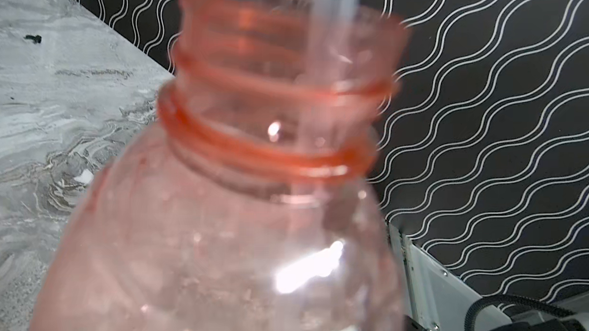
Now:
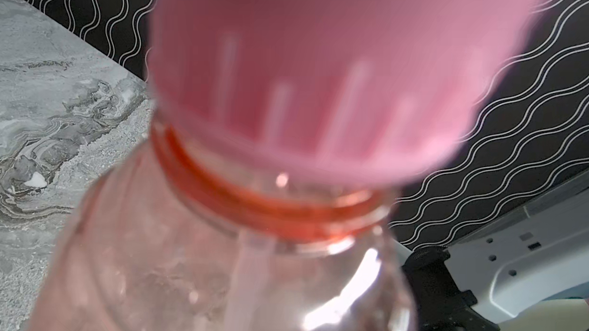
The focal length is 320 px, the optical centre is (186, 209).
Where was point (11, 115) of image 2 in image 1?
[70, 115]
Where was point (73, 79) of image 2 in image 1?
[132, 87]
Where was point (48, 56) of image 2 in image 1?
[111, 66]
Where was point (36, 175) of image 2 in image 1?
[86, 172]
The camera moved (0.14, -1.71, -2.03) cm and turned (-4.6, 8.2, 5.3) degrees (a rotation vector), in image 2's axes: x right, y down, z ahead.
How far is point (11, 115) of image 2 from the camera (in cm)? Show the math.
Match in image 1: (70, 115)
Lens distortion: small, but non-square pixels can throw off triangulation
Depth by eye ≈ 35.9 cm
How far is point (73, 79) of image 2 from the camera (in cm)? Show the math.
Match in image 1: (132, 87)
Lens distortion: small, but non-square pixels can throw off triangulation
Depth by eye ≈ 45.0 cm
